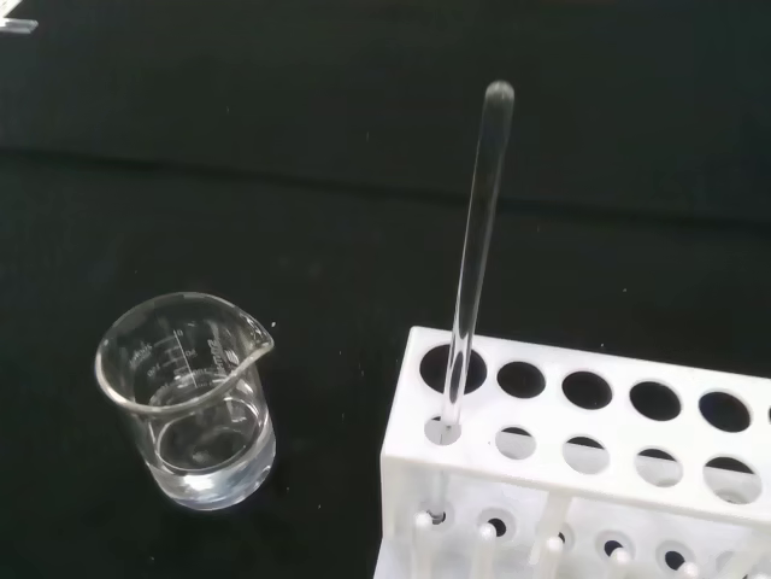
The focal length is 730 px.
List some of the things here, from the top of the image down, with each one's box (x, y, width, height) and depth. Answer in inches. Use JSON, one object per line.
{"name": "glass stirring rod", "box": [429, 81, 85, 440], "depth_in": 7.8}
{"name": "clear glass beaker", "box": [95, 292, 181, 218], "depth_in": 15.2}
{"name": "white test tube rack", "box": [375, 328, 396, 251], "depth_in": 11.8}

